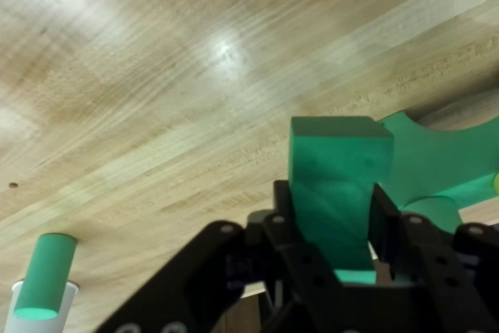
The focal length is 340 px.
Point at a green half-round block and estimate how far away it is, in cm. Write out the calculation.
Position in the image: (46, 276)
Opposite edges: (27, 271), (65, 283)
Span in the image = √((65 − 27)² + (283 − 271)²) = 40 px
Physical span ≈ 3.7 cm
Depth = focal length × physical span / span in the image = 340 × 3.7 / 40 = 31.4 cm
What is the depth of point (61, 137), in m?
0.244
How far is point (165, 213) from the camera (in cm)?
34.1
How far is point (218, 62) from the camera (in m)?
0.208
